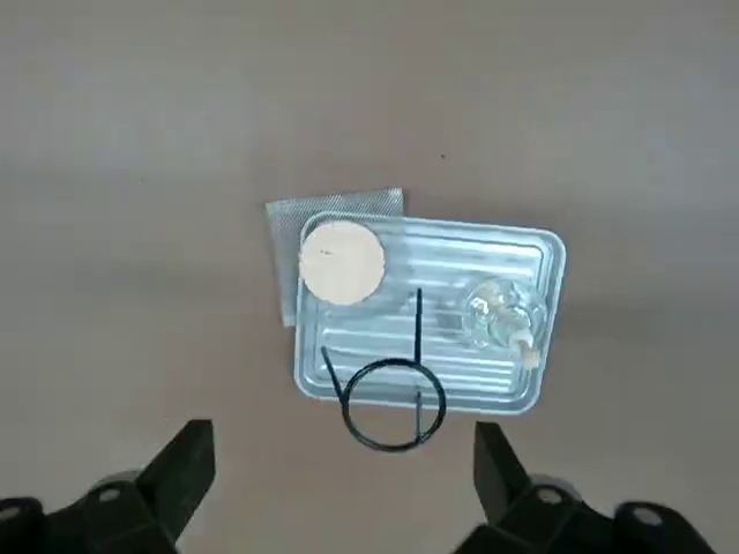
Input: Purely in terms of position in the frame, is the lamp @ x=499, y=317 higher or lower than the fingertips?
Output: Higher.
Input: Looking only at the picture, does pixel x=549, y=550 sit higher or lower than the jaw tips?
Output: Lower.
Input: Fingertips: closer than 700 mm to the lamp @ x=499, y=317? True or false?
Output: True.
